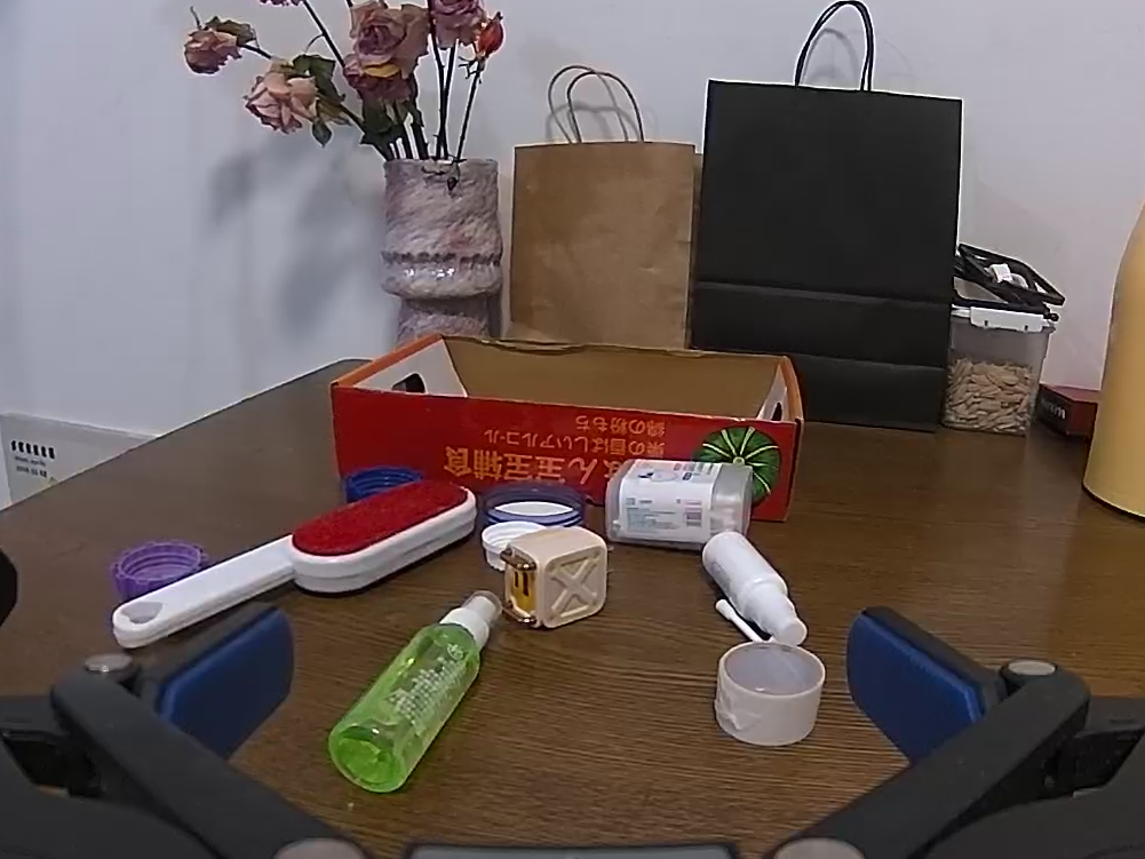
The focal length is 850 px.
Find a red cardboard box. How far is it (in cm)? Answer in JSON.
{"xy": [478, 414], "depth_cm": 57.3}
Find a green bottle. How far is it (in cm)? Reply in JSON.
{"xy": [376, 745], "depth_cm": 28.2}
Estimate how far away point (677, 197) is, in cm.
85.2
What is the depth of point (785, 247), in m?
0.79
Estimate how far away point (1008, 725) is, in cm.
7.4
